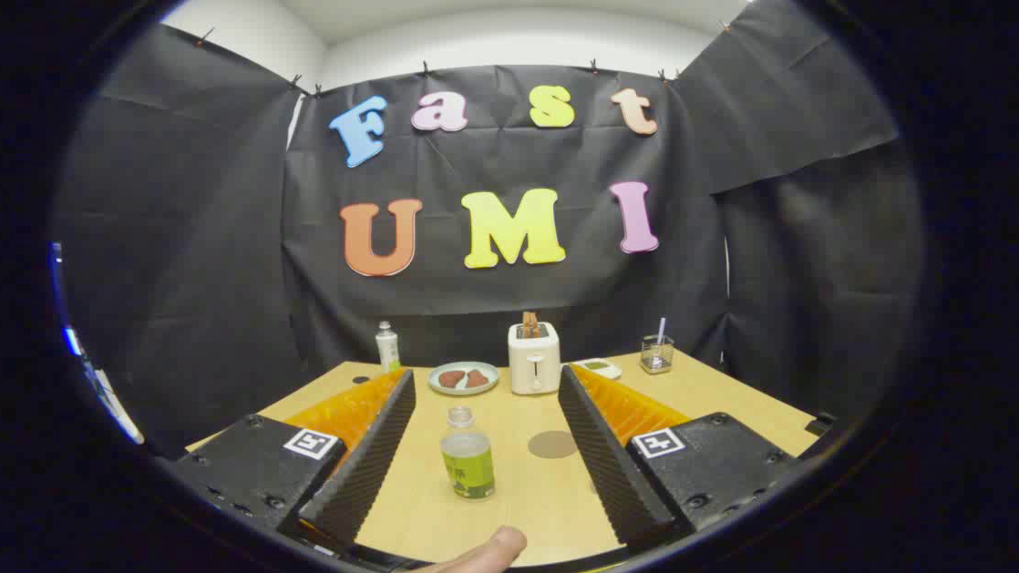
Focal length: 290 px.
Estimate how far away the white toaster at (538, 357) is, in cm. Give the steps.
Real span ≈ 11.9 cm
Edges: (509, 359), (559, 356)
Span in pixels = √((559 - 509)² + (359 - 356)²) = 50 px
Distance = focal length × real span / span in pixels = 290 × 11.9 / 50 = 69.0 cm
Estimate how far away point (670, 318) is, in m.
0.973
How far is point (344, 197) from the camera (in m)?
1.008
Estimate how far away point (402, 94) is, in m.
1.075
